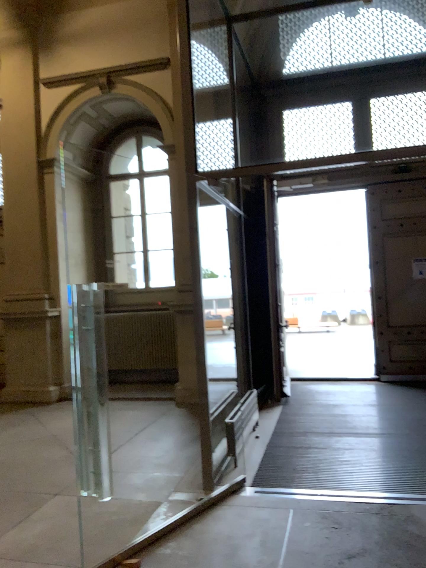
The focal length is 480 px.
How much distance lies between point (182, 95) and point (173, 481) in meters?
2.92

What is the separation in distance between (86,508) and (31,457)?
131 cm

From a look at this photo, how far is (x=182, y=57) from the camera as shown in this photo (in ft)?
11.7

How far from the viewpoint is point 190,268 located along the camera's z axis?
3.59m

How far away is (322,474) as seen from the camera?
142 inches

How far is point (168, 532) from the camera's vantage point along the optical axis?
2889mm

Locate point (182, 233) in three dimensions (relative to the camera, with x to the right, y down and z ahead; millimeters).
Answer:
(-240, -371, 3582)

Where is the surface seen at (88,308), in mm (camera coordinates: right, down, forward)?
(-684, 143, 2604)

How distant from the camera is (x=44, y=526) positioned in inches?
120

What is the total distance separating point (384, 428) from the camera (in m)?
4.61

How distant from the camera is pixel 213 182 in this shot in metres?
3.61

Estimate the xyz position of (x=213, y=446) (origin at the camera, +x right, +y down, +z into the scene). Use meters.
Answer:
(-0.01, 1.47, 4.27)

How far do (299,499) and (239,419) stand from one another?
67.2 inches

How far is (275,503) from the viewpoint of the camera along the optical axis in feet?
10.4

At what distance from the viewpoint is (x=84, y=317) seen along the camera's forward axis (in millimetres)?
2609

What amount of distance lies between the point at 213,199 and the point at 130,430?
8.62ft

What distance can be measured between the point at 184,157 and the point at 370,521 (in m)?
2.73
